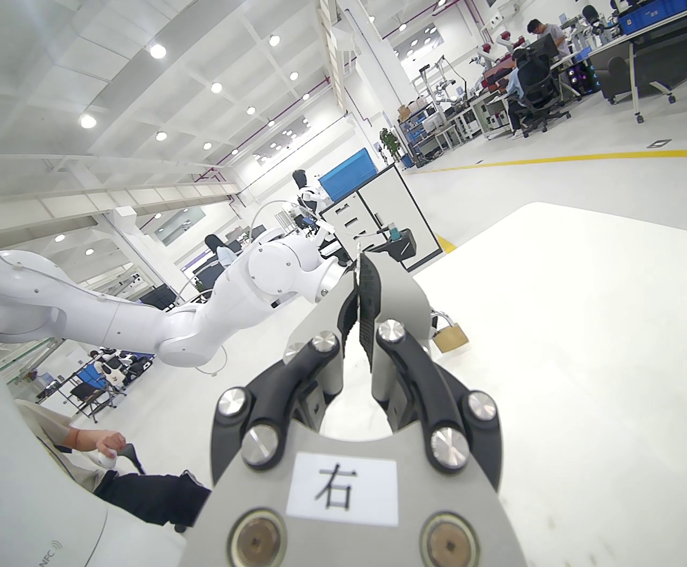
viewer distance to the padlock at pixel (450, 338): 380 millimeters.
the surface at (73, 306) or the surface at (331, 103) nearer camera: The surface at (73, 306).
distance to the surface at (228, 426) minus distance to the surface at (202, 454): -1950 millimeters.
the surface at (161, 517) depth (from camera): 877 millimeters.
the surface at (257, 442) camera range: 66 millimeters.
